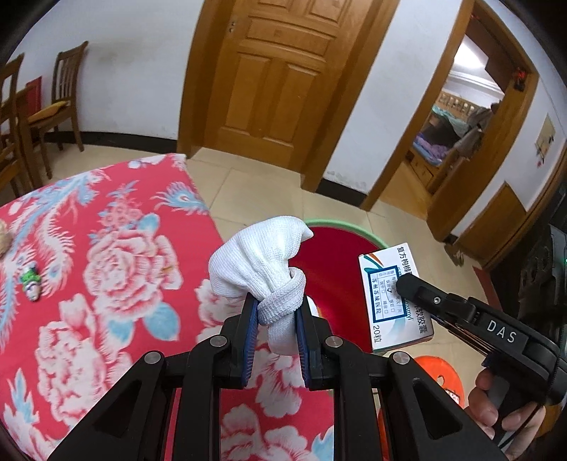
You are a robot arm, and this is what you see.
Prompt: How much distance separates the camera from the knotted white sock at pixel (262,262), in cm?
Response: 10.8

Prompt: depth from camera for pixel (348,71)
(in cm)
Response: 92.0

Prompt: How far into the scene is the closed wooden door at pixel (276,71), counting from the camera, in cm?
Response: 105.5

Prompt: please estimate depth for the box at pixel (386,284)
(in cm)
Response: 16.5

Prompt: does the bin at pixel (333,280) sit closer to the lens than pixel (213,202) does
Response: yes

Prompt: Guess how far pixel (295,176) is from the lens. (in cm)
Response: 152.4

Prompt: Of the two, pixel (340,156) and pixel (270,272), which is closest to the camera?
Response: pixel (270,272)

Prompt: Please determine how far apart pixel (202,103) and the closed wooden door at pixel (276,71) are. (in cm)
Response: 51.5

